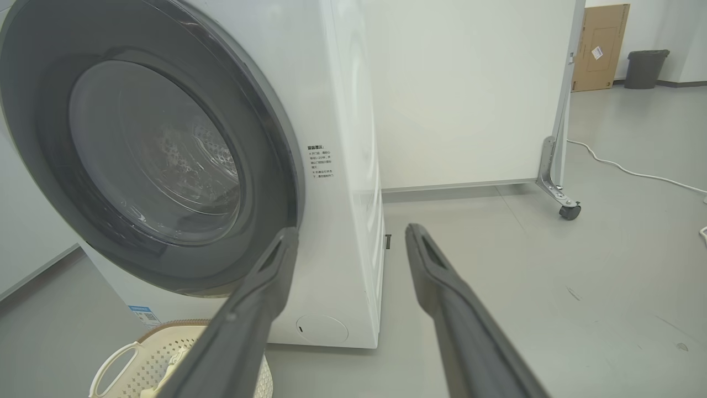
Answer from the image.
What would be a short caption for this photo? Gripper facing a front-loading washing machine
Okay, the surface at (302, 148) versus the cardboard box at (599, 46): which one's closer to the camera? the surface at (302, 148)
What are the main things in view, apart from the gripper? Washing machine, basket, white panel, bin, brown box-like object, cable
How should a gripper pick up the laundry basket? Grip it by the looped handle on its side and lift it gently, keeping it level.
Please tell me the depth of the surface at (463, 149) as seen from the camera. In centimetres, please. 96.2 centimeters
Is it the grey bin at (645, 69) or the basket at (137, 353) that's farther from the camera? the grey bin
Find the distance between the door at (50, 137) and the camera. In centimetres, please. 38.9 centimeters
